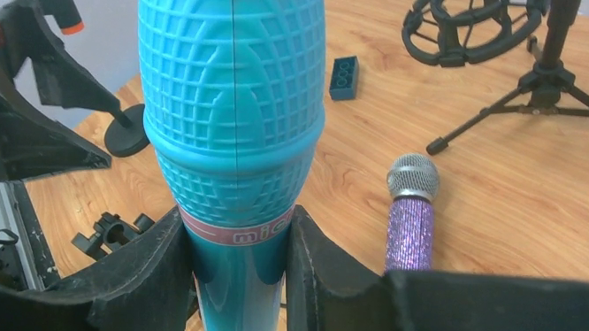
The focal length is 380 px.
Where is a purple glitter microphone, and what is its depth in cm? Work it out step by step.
Position in the image: (414, 174)
Edge pixels: (390, 212), (432, 213)
Apparent span = √((432 − 390)² + (213 − 212)²) = 42 px
Physical span ≈ 3.8 cm
Distance from the camera = focal length × physical span ÷ apparent span = 380 × 3.8 ÷ 42 = 34.4 cm
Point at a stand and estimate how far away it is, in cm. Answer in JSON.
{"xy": [549, 80], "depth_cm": 35.0}
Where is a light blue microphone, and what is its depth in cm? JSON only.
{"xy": [233, 43], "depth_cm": 6.8}
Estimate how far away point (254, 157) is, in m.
0.08
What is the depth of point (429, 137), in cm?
44.1
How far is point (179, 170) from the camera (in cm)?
8.7
